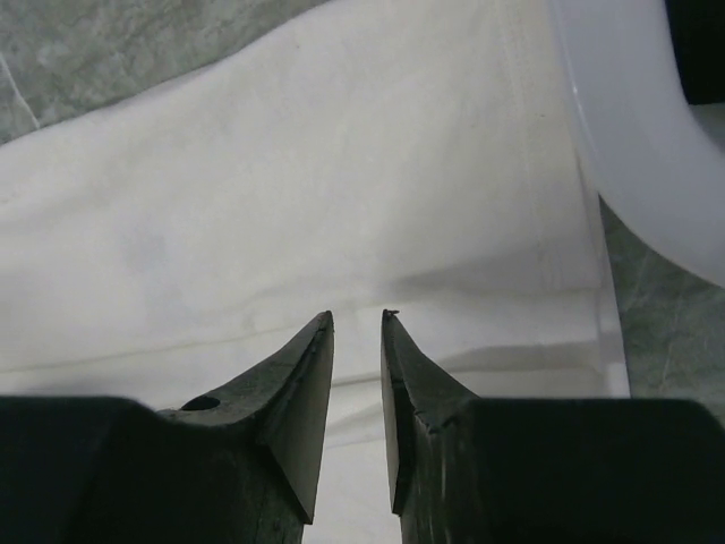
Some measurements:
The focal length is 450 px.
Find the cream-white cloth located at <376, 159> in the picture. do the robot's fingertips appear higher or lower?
lower

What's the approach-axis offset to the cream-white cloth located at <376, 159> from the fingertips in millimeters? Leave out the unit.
65

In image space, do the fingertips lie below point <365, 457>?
no

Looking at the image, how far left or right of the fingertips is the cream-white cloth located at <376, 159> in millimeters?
right by 7

